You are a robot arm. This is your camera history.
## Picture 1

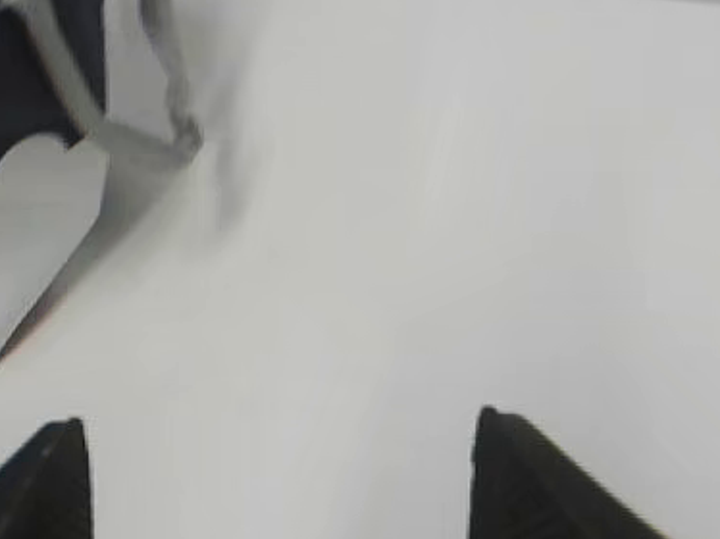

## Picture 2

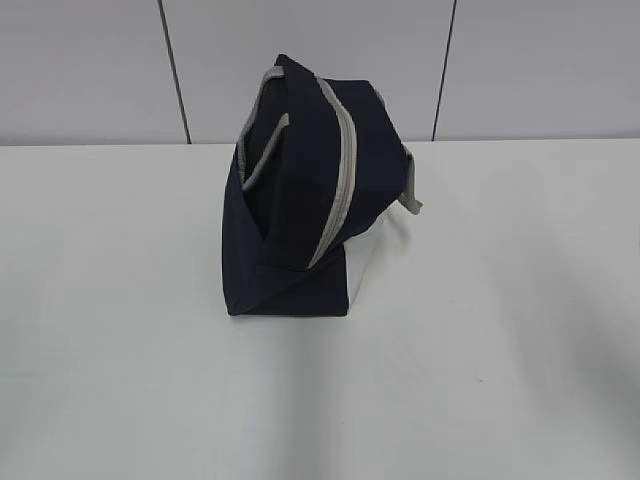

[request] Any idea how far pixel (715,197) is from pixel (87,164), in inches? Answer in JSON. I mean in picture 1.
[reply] {"answer_in": 12.0}
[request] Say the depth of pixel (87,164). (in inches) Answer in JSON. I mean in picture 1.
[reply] {"answer_in": 15.3}
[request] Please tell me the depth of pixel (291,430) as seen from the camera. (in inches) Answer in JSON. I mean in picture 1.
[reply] {"answer_in": 15.7}
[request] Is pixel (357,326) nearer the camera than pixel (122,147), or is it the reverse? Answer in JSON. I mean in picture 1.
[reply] {"answer": "pixel (122,147)"}
